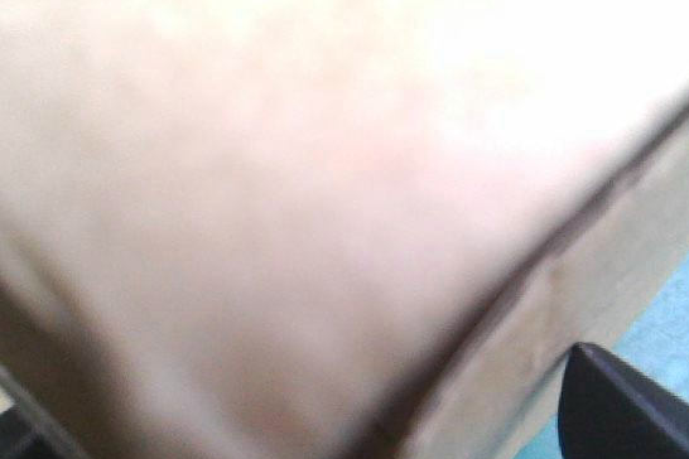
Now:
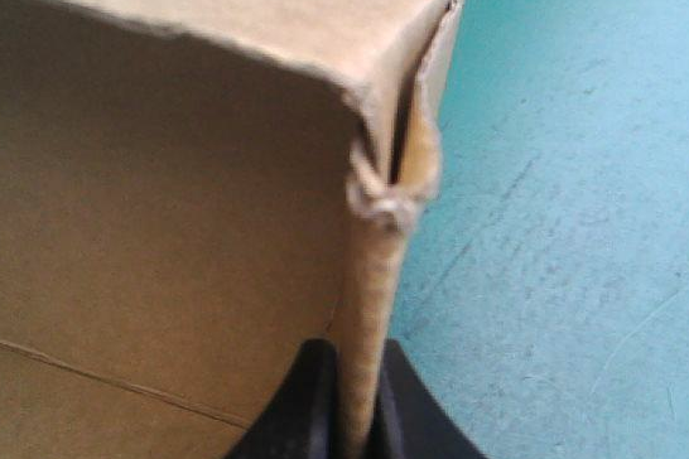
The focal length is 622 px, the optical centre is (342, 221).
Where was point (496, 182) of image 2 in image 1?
out of view
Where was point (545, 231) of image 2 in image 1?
out of view
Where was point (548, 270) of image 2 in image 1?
out of view
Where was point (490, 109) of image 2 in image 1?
out of view
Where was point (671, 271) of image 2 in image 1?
out of view
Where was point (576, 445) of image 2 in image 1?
out of view
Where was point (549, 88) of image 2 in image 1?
out of view
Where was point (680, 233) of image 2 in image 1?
out of view
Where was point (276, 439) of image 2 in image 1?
on the gripper
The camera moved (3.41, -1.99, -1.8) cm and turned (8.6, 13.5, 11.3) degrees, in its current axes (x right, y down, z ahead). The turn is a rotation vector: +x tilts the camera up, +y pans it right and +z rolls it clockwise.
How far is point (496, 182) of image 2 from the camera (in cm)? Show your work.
In image 1: out of view, so can't triangulate
Estimated depth ≈ 29.2 cm
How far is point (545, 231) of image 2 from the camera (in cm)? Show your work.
In image 1: out of view, so can't triangulate
Estimated depth ≈ 27.9 cm
